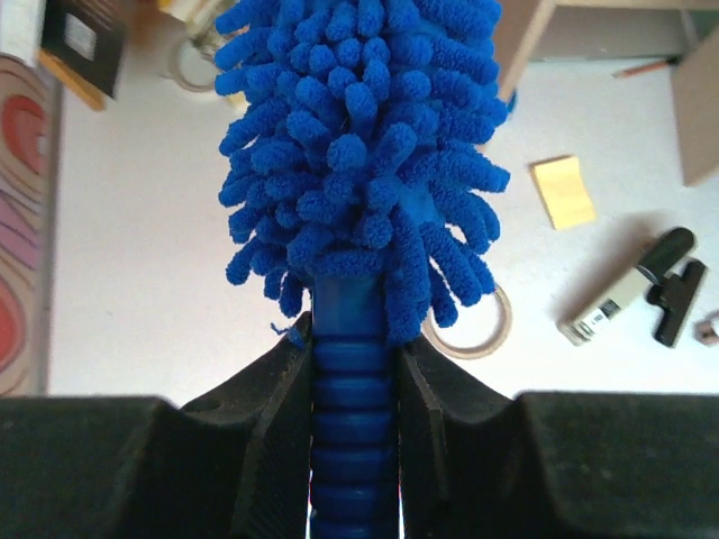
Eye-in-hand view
[request] Determine whether point column 674, row 321 is positioned at a distance of less than 1000 mm from the camera. Answer yes or no.
[reply] yes
[request] Which of point column 533, row 69 and point column 284, row 508 is at the greater distance from the camera?
[reply] Point column 533, row 69 is the more distant one.
[request] For this image, determine the depth of point column 375, row 330.
[reply] Somewhere near 117 mm.
[request] Report the point-to-point distance between point column 310, row 336 and point column 674, row 321.
[reply] Roughly 477 mm.
